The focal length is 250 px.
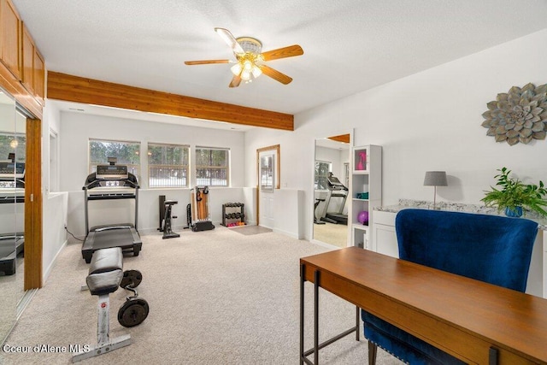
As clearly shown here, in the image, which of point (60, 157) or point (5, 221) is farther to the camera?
point (60, 157)

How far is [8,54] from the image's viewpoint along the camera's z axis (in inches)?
79.7

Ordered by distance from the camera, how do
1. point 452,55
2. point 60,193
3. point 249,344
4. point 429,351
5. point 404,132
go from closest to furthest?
point 429,351 < point 249,344 < point 452,55 < point 404,132 < point 60,193

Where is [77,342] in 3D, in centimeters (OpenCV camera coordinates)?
(-162, 132, 207)

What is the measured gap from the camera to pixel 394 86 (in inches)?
151

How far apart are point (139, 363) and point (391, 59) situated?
3.98 metres

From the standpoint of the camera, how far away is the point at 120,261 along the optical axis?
7.95 ft

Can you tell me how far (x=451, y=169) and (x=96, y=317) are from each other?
14.2 feet

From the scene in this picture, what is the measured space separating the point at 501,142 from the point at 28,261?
5521mm

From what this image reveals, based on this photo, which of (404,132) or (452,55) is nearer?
(452,55)

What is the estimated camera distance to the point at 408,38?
8.73 feet

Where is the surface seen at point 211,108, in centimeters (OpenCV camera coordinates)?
(-118, -140, 479)

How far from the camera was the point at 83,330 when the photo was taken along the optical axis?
2.24 m

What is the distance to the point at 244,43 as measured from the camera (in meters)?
2.66

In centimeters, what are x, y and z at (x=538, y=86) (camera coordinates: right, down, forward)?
(268, -97, 254)

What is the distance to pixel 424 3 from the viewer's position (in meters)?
2.13

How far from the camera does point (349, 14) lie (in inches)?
89.4

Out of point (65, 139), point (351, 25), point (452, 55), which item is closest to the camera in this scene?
point (351, 25)

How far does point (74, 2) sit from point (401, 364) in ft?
12.7

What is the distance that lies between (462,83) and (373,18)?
5.33 feet

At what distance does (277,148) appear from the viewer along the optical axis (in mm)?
6484

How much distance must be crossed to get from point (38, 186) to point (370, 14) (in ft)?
13.0

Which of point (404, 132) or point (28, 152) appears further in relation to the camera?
point (404, 132)
